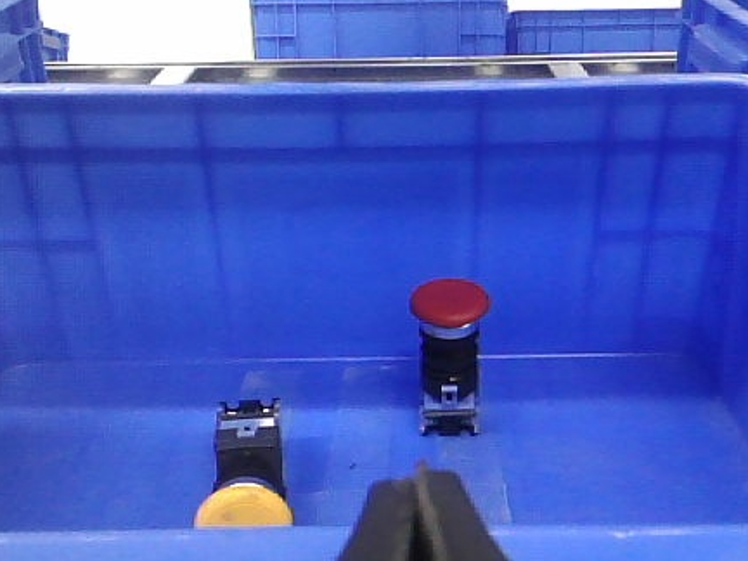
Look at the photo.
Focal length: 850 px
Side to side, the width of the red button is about 35 mm.
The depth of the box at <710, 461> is 394 mm.
